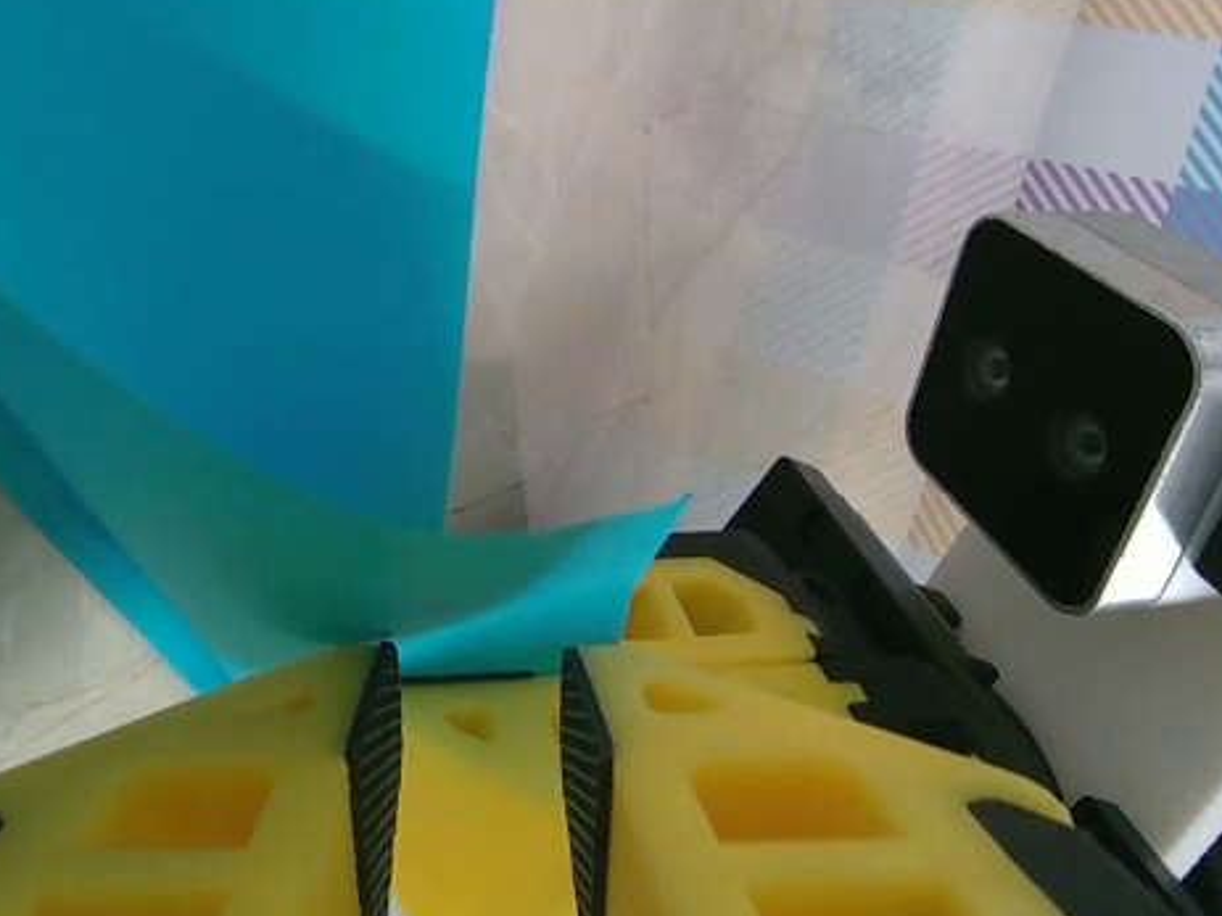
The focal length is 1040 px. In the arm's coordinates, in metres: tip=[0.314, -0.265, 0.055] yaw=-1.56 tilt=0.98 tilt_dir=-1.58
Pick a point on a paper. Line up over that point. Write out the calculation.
Paper: pixel (170, 120)
Spot straight below the gripper: (262, 587)
Error right in the image ≈ 0.003 m
Error up in the image ≈ 0.047 m
Image right, in the arm's axes = (cos(yaw), sin(yaw)) = (cos(-1.56), sin(-1.56)) = (0.011, -1.000)
Image up, in the arm's axes = (-sin(yaw), cos(yaw)) = (1.000, 0.011)
Move = error right × image right + error up × image up = 0.003 × (0.011, -1.000) + 0.047 × (1.000, 0.011) = (0.047, -0.002) m
Target = tip + move = (0.314, -0.265) + (0.047, -0.002) = (0.361, -0.267) m
Distance to move = √(0.047² + (-0.002)²) = 0.047 m
Lined up before moving (within 0.02 m)? 0.047 ≥ 0.02, so no
